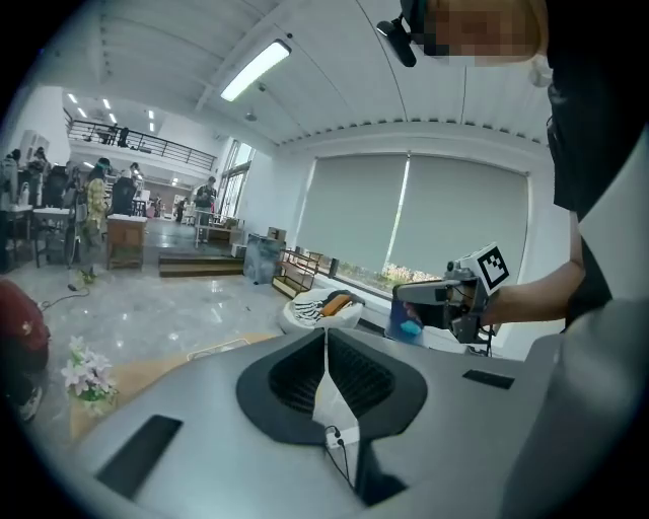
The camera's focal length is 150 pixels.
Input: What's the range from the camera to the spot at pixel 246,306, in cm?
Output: It's roughly 185.7 cm from the lens.
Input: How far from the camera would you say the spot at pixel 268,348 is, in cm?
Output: 8.0 cm from the camera.
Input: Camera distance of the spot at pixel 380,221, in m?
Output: Roughly 2.277 m from the viewpoint.
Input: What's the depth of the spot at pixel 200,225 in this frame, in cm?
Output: 279.8 cm or so.
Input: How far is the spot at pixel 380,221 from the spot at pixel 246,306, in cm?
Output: 228.3 cm
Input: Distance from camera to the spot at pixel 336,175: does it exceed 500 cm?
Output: no
